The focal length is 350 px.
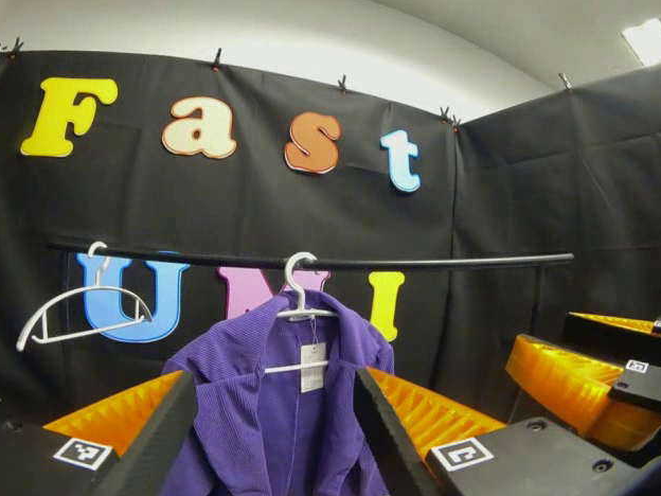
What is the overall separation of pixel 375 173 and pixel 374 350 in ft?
2.849

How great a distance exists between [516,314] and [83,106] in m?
1.637

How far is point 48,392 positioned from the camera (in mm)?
643

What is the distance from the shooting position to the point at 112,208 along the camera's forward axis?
0.811 meters

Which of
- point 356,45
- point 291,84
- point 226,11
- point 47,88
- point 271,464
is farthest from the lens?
point 356,45

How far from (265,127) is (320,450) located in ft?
3.501

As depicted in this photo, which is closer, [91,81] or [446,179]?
[91,81]

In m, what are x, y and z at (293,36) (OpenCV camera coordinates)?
(-0.165, -1.393, 1.615)

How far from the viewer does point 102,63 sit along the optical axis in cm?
81.6

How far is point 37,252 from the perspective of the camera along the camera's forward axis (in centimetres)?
68.8

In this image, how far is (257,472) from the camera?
38.4 centimetres

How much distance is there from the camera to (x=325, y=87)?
1.235 m

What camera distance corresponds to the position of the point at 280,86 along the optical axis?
3.749 ft

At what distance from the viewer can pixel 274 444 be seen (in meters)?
0.457

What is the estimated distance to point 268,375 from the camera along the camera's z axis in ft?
1.522

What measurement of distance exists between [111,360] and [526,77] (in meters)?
3.823

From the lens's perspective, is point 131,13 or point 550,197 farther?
point 131,13

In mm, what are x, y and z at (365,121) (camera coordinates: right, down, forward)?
(156, -567, 1266)

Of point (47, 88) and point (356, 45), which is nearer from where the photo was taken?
point (47, 88)

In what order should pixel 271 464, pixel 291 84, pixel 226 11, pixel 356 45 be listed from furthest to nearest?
pixel 356 45 → pixel 226 11 → pixel 291 84 → pixel 271 464

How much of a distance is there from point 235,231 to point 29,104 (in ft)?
2.894

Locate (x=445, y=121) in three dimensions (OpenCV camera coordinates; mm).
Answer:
(565, -654, 1438)

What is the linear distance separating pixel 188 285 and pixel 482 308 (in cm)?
101.8
